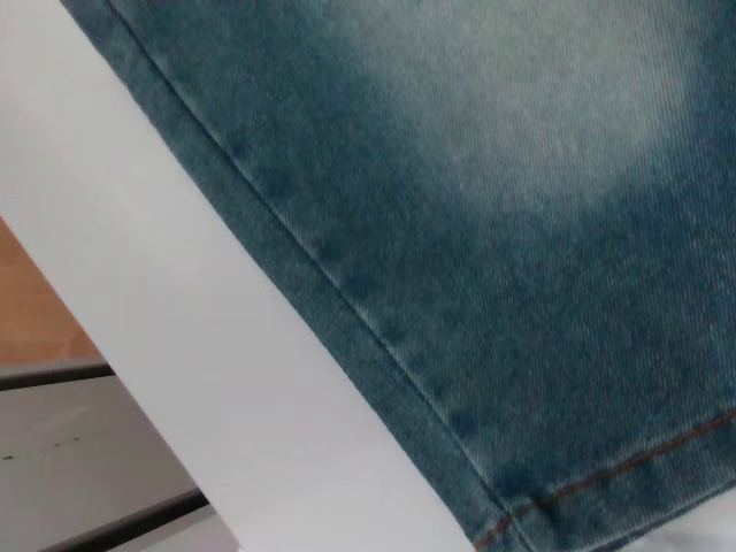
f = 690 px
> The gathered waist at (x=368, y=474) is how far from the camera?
I don't see the gathered waist anywhere in the frame.
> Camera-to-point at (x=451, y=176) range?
Its depth is about 22cm.
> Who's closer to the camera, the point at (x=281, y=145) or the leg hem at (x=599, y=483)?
Going with the leg hem at (x=599, y=483).
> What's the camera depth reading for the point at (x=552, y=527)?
Somewhere near 20cm.
